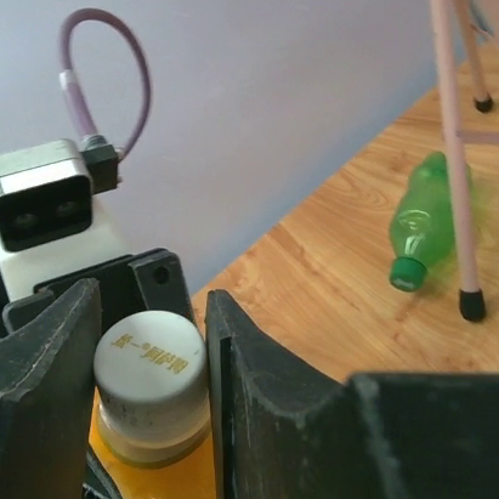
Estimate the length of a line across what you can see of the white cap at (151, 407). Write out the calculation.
Actual size ≈ 3.9 cm
Opposite edges: (148, 311), (154, 464)
Size in pixels = √((154 − 148)² + (464 − 311)²) = 153 px
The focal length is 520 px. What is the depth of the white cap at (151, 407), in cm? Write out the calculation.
Distance from the camera = focal length × actual size ÷ size in pixels = 520 × 3.9 ÷ 153 = 13.3 cm
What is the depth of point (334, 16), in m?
0.756
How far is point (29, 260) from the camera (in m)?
0.230
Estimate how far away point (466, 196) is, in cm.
41.8
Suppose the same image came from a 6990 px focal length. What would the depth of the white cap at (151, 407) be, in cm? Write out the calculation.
Distance from the camera = focal length × actual size ÷ size in pixels = 6990 × 3.9 ÷ 153 = 178.2 cm
